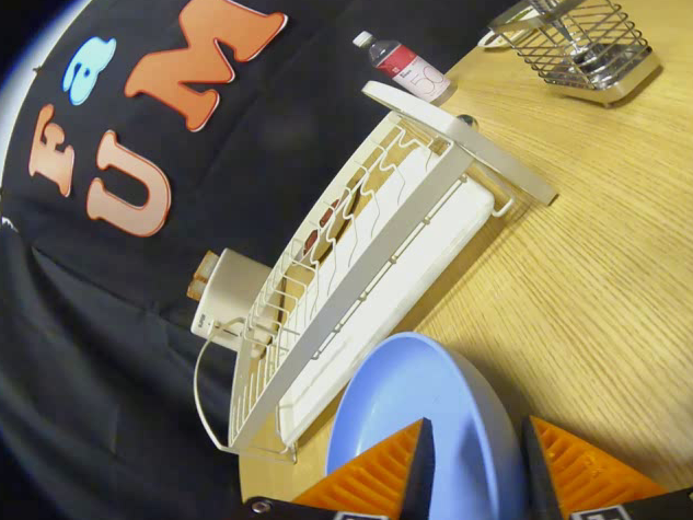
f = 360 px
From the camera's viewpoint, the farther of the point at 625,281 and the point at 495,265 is the point at 495,265.
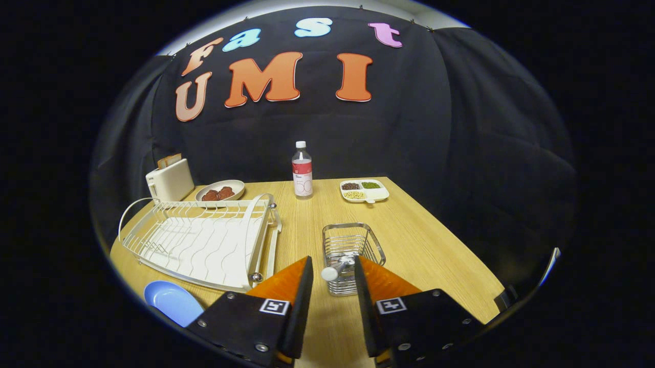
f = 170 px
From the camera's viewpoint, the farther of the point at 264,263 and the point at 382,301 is the point at 264,263.
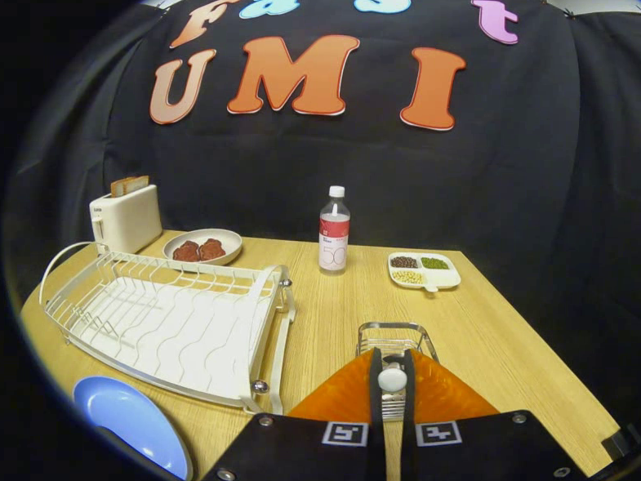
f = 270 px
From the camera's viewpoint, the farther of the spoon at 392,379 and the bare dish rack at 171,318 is the bare dish rack.
